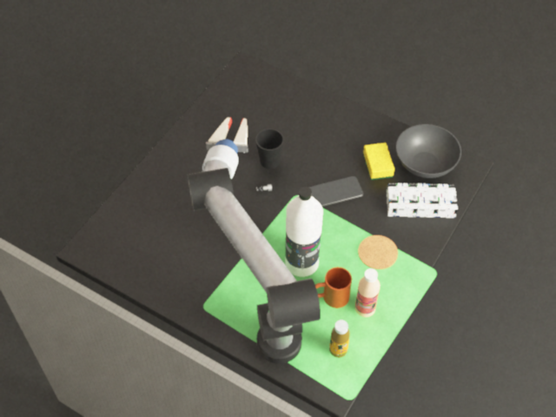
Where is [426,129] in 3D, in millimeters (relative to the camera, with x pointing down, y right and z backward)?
(-226, 428, -2432)

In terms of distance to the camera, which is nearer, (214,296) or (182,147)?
(214,296)

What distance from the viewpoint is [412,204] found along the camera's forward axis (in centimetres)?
228.8

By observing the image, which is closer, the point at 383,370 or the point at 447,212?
the point at 447,212

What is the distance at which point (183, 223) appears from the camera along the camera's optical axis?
2297 mm

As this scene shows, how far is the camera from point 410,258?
88.01 inches

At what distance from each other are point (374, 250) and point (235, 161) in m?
0.494

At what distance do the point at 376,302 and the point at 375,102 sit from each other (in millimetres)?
1457

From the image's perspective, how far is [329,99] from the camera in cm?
256.3

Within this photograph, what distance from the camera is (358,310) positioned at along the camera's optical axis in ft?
6.973

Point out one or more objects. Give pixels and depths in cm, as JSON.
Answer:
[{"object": "phone", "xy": [337, 191], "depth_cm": 235.2}]

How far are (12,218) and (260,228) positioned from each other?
1.199 metres

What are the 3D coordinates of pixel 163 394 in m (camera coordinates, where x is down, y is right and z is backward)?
(0.438, -0.269, -1.992)

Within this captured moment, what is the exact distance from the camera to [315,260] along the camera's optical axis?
7.103ft

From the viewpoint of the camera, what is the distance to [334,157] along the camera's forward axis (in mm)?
2432

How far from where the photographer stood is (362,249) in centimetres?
224.6

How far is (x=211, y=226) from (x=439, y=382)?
3.127 feet

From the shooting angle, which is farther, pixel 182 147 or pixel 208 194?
pixel 182 147
